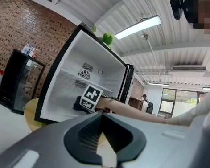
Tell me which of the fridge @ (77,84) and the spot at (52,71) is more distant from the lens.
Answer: the fridge @ (77,84)
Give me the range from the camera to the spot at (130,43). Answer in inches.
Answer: 86.5 inches
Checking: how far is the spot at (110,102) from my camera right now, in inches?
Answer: 11.1 inches
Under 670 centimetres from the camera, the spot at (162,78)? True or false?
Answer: true
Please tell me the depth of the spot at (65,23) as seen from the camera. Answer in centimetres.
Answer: 129.7 centimetres
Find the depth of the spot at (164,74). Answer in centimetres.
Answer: 278.6 centimetres
